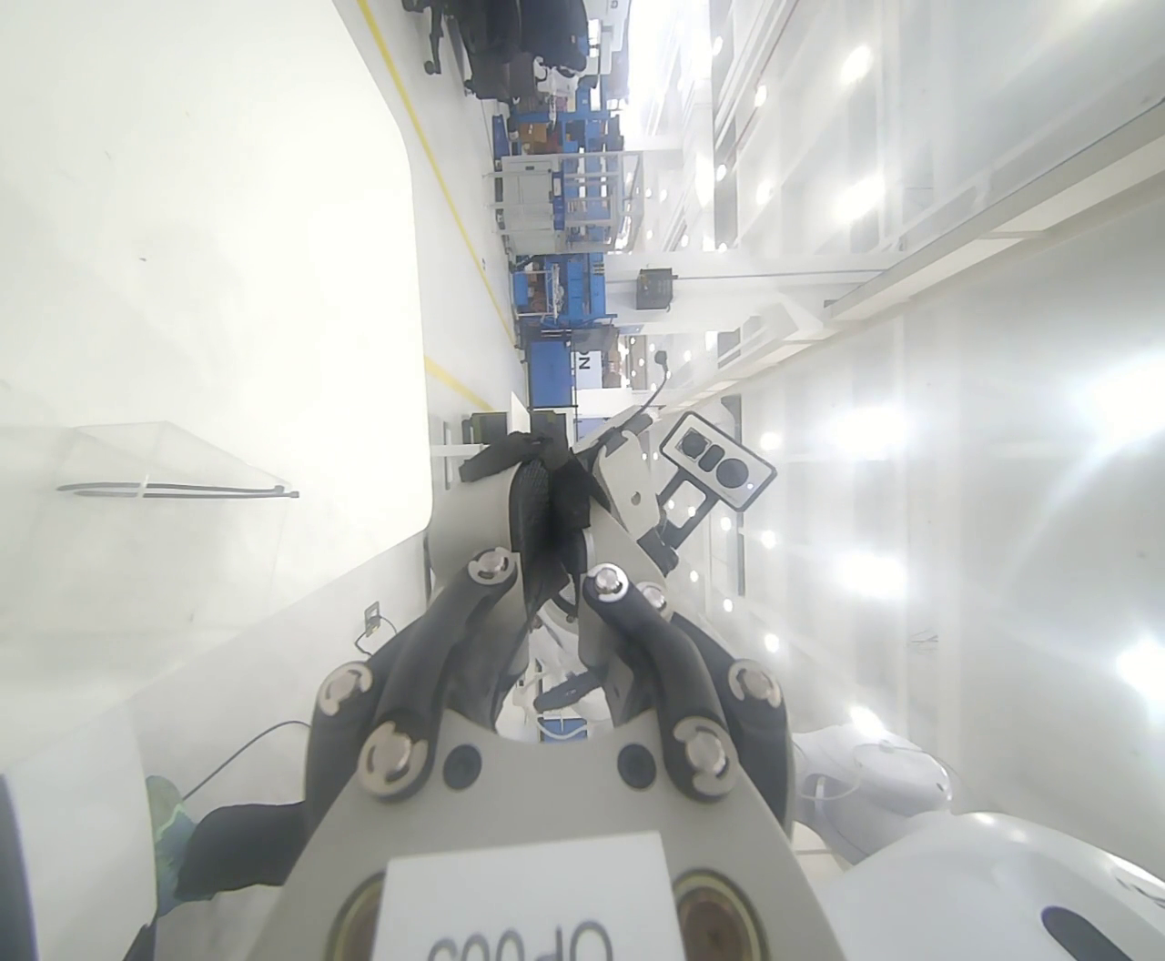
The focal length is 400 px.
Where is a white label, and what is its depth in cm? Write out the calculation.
Location: (596, 899)
Opposite edges: (383, 896), (672, 896)
Apparent size = 672 - 383 = 289 px
Real size ≈ 3.5 cm
Depth = focal length * real size / apparent size = 400 * 3.5 / 289 = 4.8 cm
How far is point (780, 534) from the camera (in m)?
5.738
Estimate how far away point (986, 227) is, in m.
3.600
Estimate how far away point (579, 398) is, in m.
6.404
